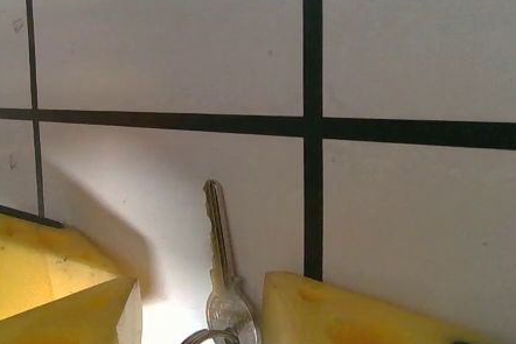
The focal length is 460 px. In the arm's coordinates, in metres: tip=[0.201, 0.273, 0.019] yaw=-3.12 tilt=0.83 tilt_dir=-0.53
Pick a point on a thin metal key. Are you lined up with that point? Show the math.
Thin metal key: at (230, 311)
Going straight down, the gripper lands at: (233, 284)
Gap right in the picture ≈ -0.001 m
Gap up in the picture ≈ -0.007 m
Picture right, in the arm's axes = (cos(yaw), sin(yaw)) = (cos(-3.12), sin(-3.12)) = (-1.000, -0.022)
Picture up, in the arm's axes = (-sin(yaw), cos(yaw)) = (0.022, -1.000)
Move = gap right × picture right + gap up × picture up = -0.001 × (-1.000, -0.022) + (-0.007) × (0.022, -1.000) = (0.001, 0.007) m
Goal = tip + move = (0.201, 0.273) + (0.001, 0.007) = (0.202, 0.280) m
Distance to move = √(0.001² + 0.007²) = 0.007 m
Lined up (within 0.02 m)? 0.007 < 0.02, so yes
